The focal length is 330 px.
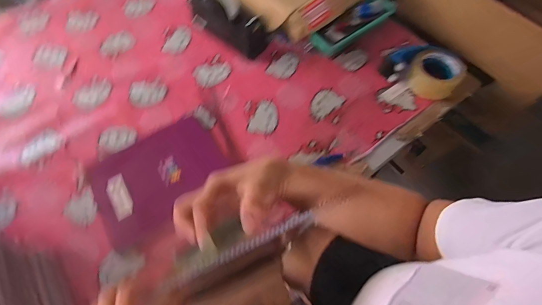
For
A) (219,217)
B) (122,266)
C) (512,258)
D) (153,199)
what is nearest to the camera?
(512,258)

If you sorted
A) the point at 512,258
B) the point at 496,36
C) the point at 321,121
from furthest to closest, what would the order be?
the point at 496,36 > the point at 321,121 > the point at 512,258

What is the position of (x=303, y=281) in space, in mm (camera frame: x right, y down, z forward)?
(59, 236, 610)

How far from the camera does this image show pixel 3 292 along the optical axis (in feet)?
1.312

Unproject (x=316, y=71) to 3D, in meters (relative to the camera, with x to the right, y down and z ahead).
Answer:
(0.104, -0.189, 0.760)

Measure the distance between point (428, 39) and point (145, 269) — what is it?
3.200ft

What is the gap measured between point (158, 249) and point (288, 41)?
1.783 ft

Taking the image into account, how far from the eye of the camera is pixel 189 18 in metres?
0.842

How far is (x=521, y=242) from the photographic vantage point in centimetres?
25.4

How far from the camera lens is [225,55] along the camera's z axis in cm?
78.9

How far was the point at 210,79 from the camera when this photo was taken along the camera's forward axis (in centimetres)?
75.4

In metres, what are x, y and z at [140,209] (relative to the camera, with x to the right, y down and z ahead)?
(-0.244, 0.105, 0.604)

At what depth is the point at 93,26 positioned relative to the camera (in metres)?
0.808

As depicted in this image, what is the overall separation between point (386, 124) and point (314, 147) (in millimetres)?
167

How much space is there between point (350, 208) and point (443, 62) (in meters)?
0.484

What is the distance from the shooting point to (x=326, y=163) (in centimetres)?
67.3

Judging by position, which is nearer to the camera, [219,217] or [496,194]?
[219,217]

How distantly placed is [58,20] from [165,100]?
0.415 meters

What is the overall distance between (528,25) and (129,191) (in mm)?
894

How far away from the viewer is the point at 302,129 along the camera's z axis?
70.3 centimetres

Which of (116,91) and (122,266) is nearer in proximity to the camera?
(122,266)

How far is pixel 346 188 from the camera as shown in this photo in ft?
1.356
